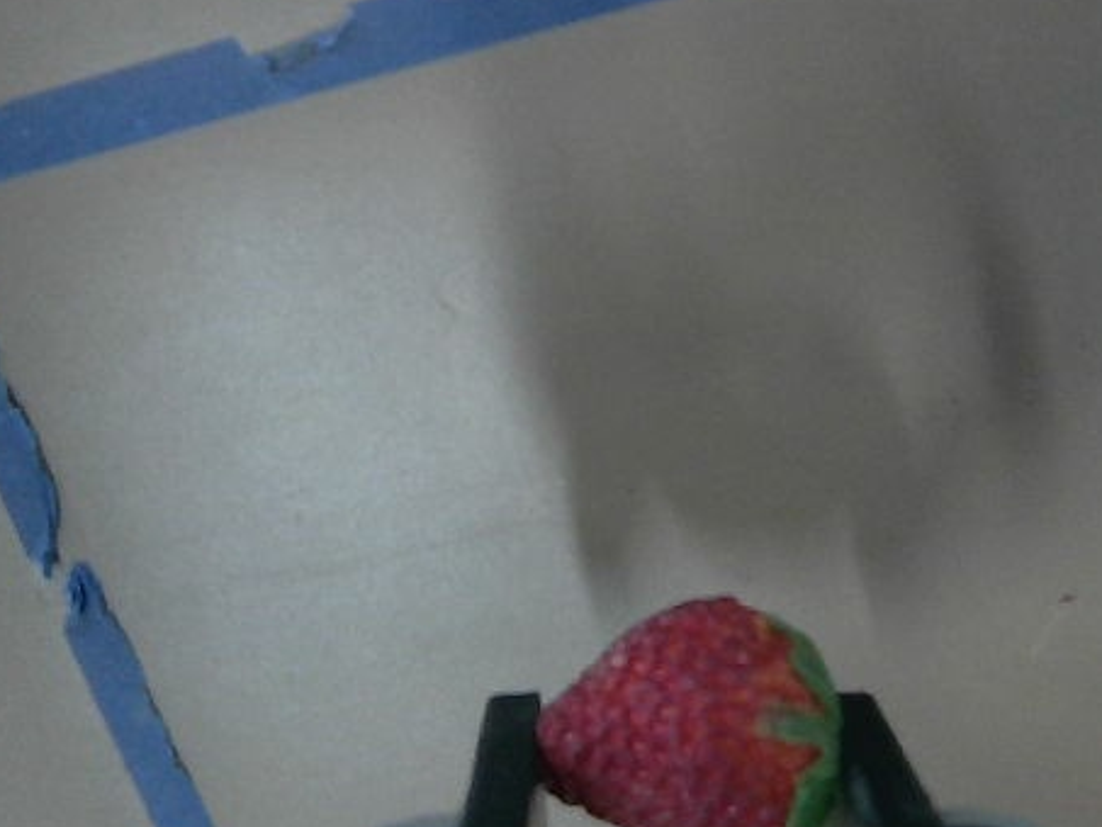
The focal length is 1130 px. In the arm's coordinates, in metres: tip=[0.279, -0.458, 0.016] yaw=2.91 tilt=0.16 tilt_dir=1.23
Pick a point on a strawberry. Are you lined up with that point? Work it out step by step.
Strawberry: pixel (696, 740)
Going straight down, the gripper lands at: (680, 762)
Offset right in the image ≈ 0.002 m
Offset up in the image ≈ 0.019 m
Image right, in the arm's axes = (cos(yaw), sin(yaw)) = (cos(2.91), sin(2.91)) = (-0.973, 0.230)
Image up, in the arm's axes = (-sin(yaw), cos(yaw)) = (-0.230, -0.973)
Move = offset right × image right + offset up × image up = 0.002 × (-0.973, 0.230) + 0.019 × (-0.230, -0.973) = (-0.006, -0.018) m
Target = tip + move = (0.279, -0.458) + (-0.006, -0.018) = (0.273, -0.476) m
Distance to move = √((-0.006)² + (-0.018)²) = 0.019 m
Lined up (within 0.02 m)? 0.019 < 0.02, so yes
